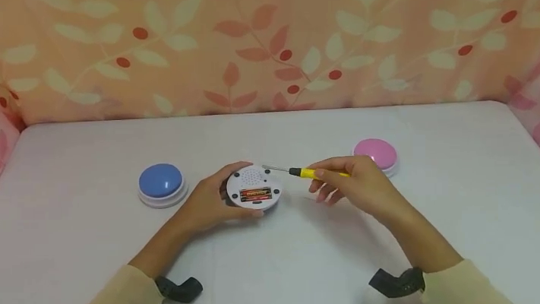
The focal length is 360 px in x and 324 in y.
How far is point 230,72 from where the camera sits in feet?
2.160

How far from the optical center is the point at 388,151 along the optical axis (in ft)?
2.104

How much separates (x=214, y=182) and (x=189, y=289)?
173 mm

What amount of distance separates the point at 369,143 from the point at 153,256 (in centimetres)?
42.4

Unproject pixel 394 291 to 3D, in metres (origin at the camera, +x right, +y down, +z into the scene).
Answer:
(0.143, 0.181, 0.426)

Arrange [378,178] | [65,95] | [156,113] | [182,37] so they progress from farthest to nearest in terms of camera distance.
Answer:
[156,113] → [65,95] → [182,37] → [378,178]

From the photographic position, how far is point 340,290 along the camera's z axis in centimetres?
49.9

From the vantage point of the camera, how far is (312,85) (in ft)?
2.332

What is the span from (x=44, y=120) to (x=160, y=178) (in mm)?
326

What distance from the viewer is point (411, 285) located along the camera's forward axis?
425mm

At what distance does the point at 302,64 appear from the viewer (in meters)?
0.665

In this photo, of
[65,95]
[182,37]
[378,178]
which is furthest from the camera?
[65,95]

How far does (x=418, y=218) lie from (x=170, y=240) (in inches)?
12.75

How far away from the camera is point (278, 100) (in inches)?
28.79

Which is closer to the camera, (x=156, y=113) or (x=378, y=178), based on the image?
(x=378, y=178)

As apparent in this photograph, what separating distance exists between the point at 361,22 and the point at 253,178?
0.338 m

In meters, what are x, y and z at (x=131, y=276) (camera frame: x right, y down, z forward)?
(-0.180, 0.179, 0.448)

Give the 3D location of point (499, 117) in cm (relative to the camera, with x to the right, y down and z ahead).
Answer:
(46.2, -7.7, 75.6)

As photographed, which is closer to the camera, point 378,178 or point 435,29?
point 378,178

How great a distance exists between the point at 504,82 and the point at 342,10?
16.55 inches

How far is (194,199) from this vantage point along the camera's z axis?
51.9 centimetres

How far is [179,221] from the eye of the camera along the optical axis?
49.5cm
